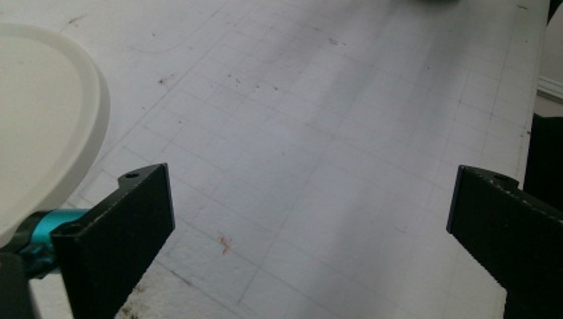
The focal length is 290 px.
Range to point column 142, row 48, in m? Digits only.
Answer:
0.242
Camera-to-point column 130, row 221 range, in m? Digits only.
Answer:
0.074
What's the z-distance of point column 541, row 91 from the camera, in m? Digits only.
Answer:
1.021
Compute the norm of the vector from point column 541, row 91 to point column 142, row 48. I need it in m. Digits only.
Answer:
1.311
